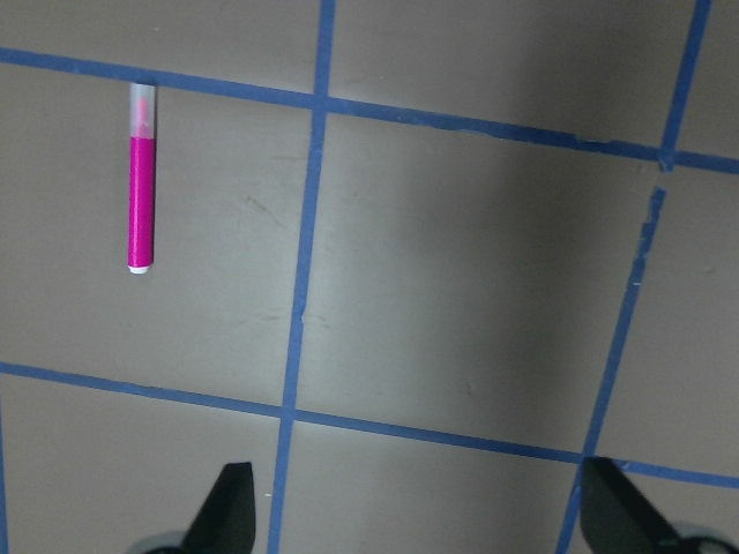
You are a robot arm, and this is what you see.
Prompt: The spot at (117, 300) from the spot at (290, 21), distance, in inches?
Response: Around 9.5in

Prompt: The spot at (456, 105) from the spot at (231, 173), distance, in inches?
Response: Around 6.5in

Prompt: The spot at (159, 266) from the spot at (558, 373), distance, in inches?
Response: Around 12.4in

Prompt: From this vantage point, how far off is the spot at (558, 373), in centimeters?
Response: Around 41.3cm

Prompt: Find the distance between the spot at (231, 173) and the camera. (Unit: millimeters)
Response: Around 382mm

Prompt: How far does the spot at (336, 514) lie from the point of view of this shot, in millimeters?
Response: Around 455mm

